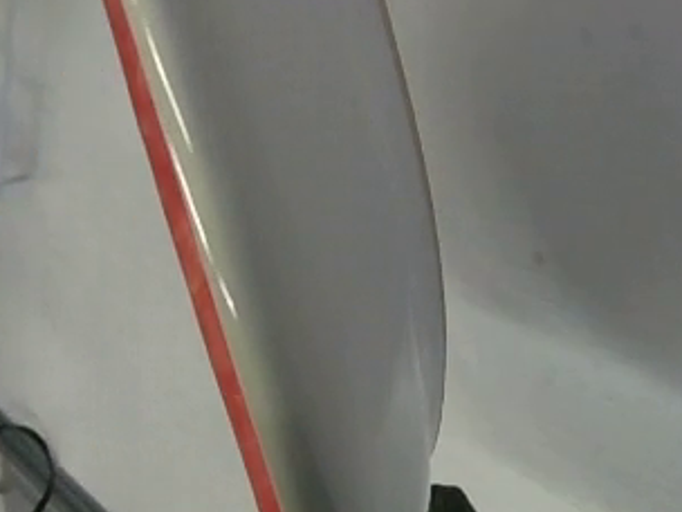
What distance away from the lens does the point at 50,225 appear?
547 millimetres

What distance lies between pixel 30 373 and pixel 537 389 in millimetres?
460

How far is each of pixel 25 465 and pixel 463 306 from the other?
0.495m

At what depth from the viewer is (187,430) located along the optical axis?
0.465m

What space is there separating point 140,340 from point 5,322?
0.212 m

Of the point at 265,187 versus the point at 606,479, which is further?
the point at 606,479

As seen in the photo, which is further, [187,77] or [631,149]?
[631,149]

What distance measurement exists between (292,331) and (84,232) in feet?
1.461

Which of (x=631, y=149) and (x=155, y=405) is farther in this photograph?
(x=155, y=405)

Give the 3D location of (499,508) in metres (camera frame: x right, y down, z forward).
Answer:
(0.055, 0.087, 0.295)

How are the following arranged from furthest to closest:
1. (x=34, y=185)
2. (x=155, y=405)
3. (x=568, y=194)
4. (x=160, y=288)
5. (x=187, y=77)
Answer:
(x=34, y=185)
(x=155, y=405)
(x=160, y=288)
(x=568, y=194)
(x=187, y=77)

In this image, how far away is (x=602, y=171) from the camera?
24.1 centimetres

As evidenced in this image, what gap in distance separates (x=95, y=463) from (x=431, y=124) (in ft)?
1.278

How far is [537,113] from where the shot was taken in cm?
25.5

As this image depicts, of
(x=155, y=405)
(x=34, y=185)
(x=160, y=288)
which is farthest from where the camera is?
(x=34, y=185)

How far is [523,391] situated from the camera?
0.908 ft

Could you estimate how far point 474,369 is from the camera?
11.49 inches

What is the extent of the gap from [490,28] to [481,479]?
0.484 ft

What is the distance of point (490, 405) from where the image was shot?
0.289 m

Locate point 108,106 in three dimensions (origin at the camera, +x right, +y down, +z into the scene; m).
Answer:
(-0.114, -0.072, 0.455)

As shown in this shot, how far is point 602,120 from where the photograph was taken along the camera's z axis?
0.238 metres

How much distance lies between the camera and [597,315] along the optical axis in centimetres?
25.0

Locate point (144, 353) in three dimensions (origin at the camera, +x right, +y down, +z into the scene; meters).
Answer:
(-0.106, 0.054, 0.484)
